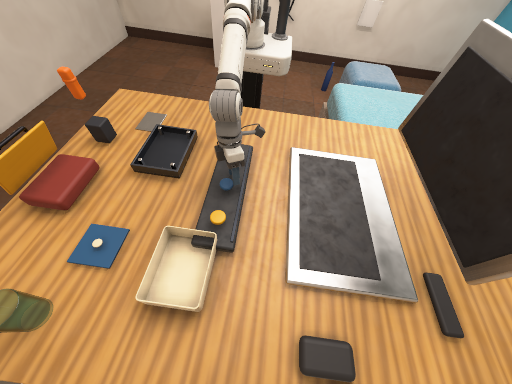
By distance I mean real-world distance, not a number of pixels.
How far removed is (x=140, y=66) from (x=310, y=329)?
3.215m

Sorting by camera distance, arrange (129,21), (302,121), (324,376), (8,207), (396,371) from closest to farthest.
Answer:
(324,376)
(396,371)
(8,207)
(302,121)
(129,21)

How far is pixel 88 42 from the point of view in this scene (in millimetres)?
2421

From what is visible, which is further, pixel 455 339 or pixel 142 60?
pixel 142 60

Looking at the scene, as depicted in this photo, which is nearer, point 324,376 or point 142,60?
point 324,376

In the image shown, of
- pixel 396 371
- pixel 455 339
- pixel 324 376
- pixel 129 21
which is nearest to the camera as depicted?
pixel 324 376

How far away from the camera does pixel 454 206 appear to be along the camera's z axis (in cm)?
45.5

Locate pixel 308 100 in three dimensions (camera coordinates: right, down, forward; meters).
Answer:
(0.620, -1.080, 2.444)

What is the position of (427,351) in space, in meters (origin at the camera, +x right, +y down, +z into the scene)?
(0.402, 0.374, 0.486)

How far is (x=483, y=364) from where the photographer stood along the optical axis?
48.0 cm

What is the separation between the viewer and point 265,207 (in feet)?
2.219

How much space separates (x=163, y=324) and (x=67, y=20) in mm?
3190

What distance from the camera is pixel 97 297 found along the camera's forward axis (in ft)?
1.617

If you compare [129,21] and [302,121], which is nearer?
[302,121]

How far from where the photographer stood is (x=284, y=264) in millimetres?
575

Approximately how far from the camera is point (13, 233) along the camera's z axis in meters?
0.562

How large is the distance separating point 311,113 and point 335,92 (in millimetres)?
544

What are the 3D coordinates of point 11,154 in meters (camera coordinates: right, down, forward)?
(-0.605, -0.093, 0.512)

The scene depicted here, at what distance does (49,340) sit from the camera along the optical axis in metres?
0.441

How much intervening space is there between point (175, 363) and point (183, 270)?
0.189 metres

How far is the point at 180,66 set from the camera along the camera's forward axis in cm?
265.6

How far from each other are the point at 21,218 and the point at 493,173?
1134 millimetres

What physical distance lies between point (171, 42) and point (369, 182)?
3.558m
